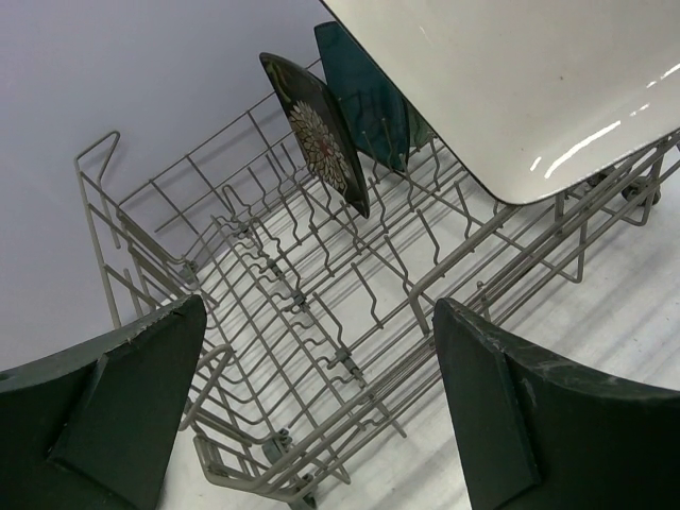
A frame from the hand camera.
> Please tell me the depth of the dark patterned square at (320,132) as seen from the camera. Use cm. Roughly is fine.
51
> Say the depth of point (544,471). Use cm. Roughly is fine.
7
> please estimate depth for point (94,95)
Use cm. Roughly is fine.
50
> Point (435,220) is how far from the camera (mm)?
543
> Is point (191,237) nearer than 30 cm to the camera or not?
Nope
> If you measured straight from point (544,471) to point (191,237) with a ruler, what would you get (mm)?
645
